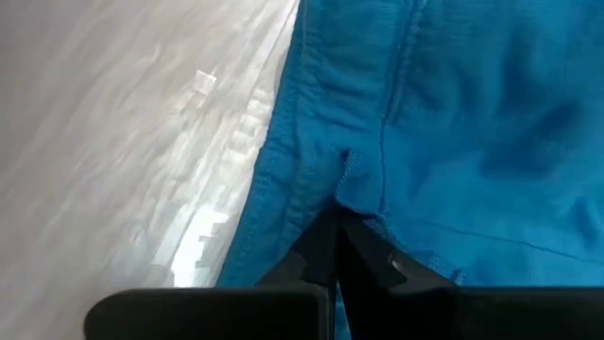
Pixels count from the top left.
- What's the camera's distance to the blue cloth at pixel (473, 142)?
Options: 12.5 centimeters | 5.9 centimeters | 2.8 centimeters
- 12.5 centimeters
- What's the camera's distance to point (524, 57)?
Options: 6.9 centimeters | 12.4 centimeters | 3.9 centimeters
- 12.4 centimeters
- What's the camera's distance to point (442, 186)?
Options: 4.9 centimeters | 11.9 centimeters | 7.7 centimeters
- 11.9 centimeters
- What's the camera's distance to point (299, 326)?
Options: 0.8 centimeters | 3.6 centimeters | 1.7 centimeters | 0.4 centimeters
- 3.6 centimeters
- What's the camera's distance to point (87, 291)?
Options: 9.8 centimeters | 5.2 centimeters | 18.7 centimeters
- 9.8 centimeters
